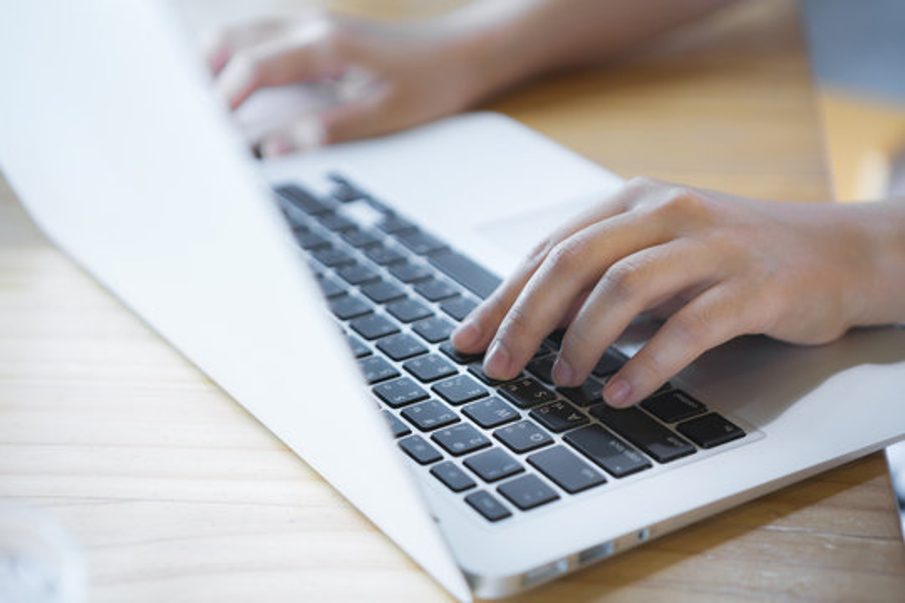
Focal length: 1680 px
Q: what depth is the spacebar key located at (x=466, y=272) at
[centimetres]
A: approximately 85.0 cm
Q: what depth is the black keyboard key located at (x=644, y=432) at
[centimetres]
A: approximately 69.9 cm
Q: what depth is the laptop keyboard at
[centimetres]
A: approximately 72.9 cm
